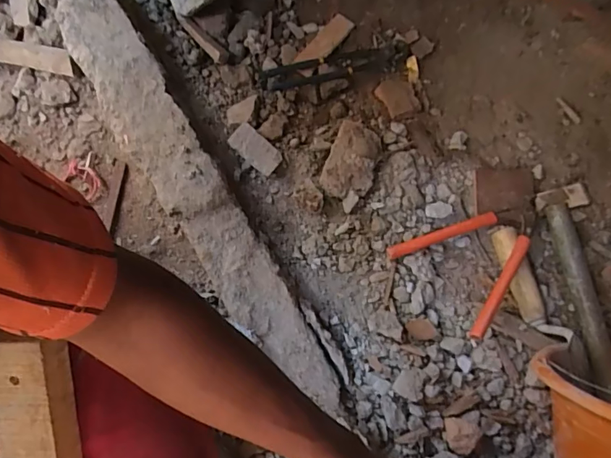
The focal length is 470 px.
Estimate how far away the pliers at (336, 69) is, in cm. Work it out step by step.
Edges: (261, 82), (410, 53)
Real span across the line of sight ~ 22.3 cm
Span in the image = sqrt((410 - 261)**2 + (82 - 53)**2) = 152 px
Depth = focal length * real span / span in the image = 470 * 22.3 / 152 = 69.0 cm
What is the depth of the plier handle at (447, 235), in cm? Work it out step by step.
Edges: (386, 255), (497, 216)
Real span across the line of sight ~ 15.8 cm
Span in the image = sqrt((497 - 386)**2 + (255 - 216)**2) = 118 px
Depth = focal length * real span / span in the image = 470 * 15.8 / 118 = 62.9 cm
